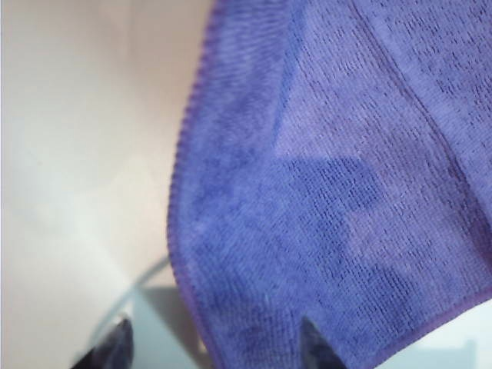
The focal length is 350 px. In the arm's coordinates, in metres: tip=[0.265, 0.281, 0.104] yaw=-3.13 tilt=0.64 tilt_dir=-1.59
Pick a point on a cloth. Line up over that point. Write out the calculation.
Cloth: at (330, 204)
Spot straight below the gripper: (228, 278)
Gap right in the picture ~ 0.047 m
Gap up in the picture ~ 0.034 m
Picture right, in the arm's axes = (cos(yaw), sin(yaw)) = (cos(-3.13), sin(-3.13)) = (-1.000, -0.012)
Picture up, in the arm's axes = (-sin(yaw), cos(yaw)) = (0.012, -1.000)
Move = gap right * picture right + gap up * picture up = 0.047 * (-1.000, -0.012) + 0.034 * (0.012, -1.000) = (-0.047, -0.035) m
Target = tip + move = (0.265, 0.281) + (-0.047, -0.035) = (0.218, 0.246) m
Length of the move = sqrt((-0.047)**2 + (-0.035)**2) = 0.059 m
Lined up to begin with (within 0.02 m)? 0.059 >= 0.02, so no
